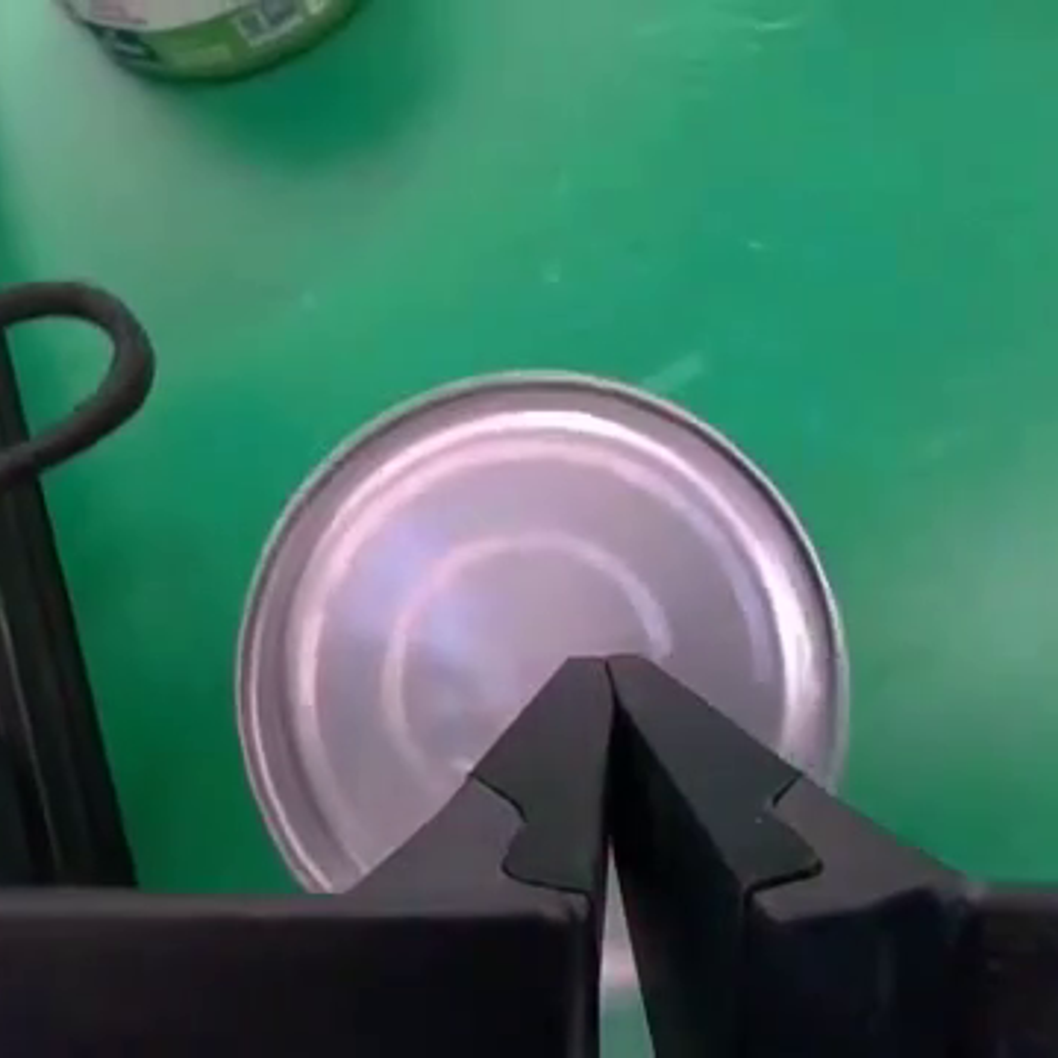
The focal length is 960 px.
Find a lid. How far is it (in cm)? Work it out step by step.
Position in the image: (536, 527)
Edge pixels: (238, 672), (809, 545)
Size in pixels = √((809 - 238)² + (672 - 545)²) = 585 px
Physical size ≈ 8.3 cm
Depth = focal length · physical size / size in pixels = 960 · 8.3 / 585 = 13.6 cm
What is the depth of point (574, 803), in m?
0.069
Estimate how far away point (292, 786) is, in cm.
13.5
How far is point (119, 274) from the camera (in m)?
0.194
